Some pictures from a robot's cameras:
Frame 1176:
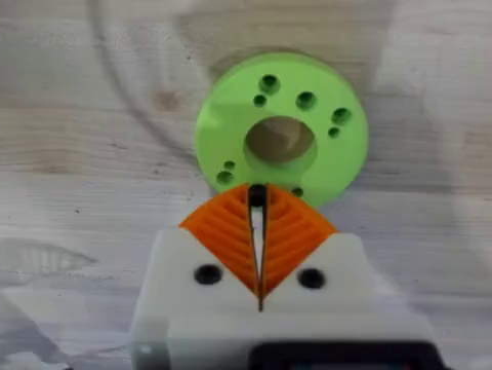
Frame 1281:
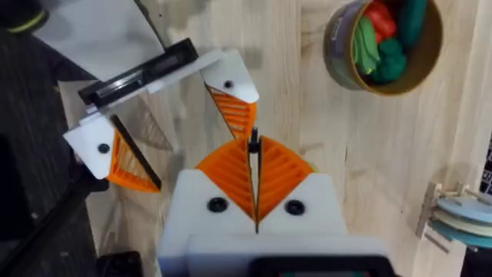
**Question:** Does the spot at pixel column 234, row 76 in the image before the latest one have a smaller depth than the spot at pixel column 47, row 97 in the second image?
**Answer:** yes

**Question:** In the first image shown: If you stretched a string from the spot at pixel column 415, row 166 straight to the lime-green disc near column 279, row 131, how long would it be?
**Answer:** 83 millimeters

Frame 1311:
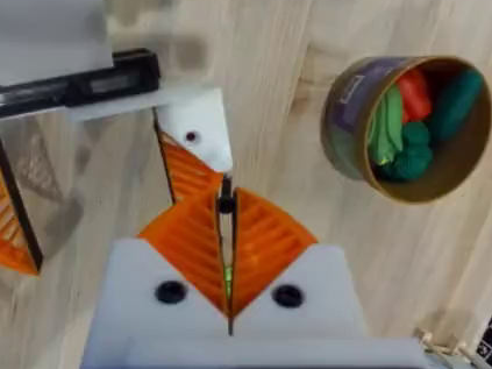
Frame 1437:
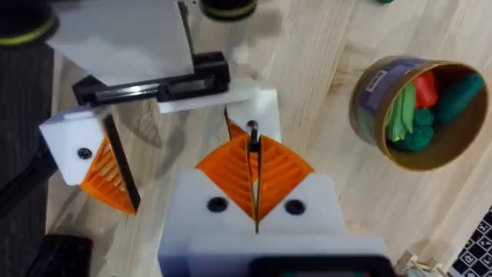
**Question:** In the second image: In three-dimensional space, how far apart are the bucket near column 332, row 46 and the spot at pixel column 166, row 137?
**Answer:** 288 millimeters

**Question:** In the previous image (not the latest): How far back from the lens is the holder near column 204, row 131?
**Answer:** 253 millimeters

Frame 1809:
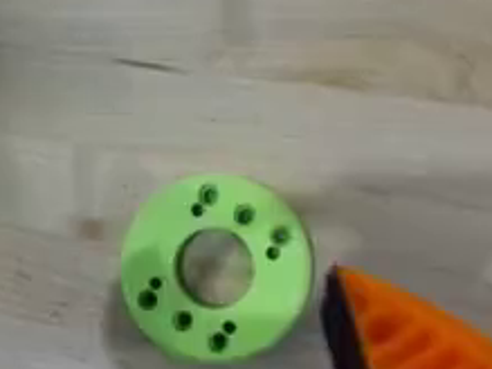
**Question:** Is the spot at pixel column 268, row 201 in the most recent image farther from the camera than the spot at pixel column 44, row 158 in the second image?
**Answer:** no

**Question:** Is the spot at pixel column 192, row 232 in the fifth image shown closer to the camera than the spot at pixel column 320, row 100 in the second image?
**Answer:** yes

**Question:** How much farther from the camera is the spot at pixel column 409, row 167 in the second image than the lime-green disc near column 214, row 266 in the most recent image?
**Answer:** 148 millimeters

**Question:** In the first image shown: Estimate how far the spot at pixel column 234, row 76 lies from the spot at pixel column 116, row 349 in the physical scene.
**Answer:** 287 millimeters

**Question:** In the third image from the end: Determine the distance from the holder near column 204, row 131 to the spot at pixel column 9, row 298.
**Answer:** 320 millimeters

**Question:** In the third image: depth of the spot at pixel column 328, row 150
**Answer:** 487 millimeters

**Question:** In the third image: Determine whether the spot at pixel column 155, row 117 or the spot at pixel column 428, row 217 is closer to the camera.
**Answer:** the spot at pixel column 155, row 117

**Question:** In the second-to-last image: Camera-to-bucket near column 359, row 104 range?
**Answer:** 388 millimeters

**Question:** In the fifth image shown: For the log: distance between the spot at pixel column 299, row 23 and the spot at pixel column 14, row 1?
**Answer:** 146 millimeters

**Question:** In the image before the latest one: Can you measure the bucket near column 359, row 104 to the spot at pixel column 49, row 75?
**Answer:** 1291 millimeters

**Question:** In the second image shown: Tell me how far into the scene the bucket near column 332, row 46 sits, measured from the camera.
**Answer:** 412 millimeters

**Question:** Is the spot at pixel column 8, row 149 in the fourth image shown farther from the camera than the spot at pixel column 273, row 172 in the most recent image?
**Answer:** yes

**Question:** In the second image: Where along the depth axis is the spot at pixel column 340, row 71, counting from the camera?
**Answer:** 423 millimeters

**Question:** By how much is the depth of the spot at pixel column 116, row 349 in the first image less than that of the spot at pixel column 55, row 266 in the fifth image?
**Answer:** 62 millimeters

